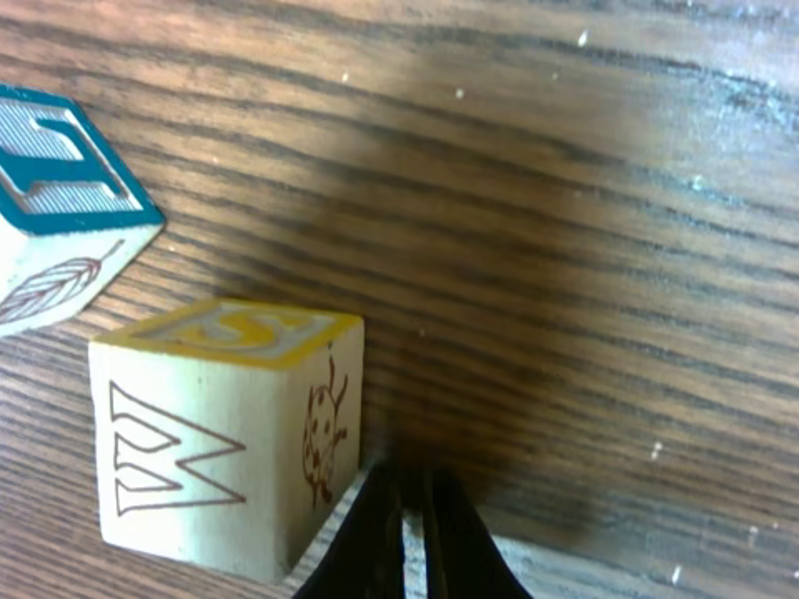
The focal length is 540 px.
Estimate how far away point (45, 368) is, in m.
0.112
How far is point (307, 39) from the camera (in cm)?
8.8
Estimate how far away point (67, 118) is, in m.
0.095
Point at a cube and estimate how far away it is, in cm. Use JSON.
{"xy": [227, 380], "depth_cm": 6.6}
